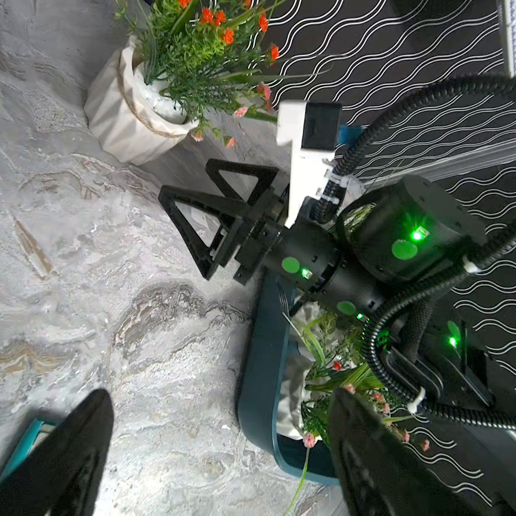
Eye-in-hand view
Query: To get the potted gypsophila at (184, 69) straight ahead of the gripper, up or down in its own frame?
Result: Up
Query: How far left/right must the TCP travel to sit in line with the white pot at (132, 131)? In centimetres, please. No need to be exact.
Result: Left: 8 cm
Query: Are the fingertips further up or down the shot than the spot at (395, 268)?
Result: Down
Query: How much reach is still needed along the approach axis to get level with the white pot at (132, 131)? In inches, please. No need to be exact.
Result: Roughly 8 in
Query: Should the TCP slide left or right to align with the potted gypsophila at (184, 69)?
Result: Left
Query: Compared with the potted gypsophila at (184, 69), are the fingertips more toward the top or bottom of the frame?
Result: Bottom
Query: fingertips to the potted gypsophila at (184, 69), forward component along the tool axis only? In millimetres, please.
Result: Roughly 195 mm
